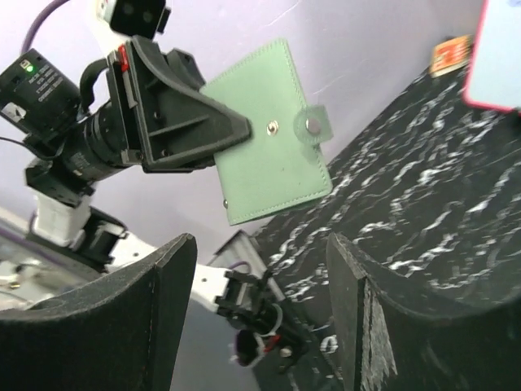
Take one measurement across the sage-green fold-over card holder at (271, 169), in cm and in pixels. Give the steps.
Real size ≈ 10.2 cm
Edges: (249, 55), (288, 208)
Size in the image = √((288 - 249)² + (208 - 55)²) = 158 px
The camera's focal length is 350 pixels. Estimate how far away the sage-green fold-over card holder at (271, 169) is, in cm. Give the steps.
Distance = focal length · real size / size in the image = 350 · 10.2 / 158 = 22.6 cm
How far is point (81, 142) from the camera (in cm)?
30.7
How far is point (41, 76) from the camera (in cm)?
28.0
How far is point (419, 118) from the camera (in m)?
0.775
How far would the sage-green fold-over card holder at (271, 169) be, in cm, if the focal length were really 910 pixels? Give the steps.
Distance = focal length · real size / size in the image = 910 · 10.2 / 158 = 58.7 cm
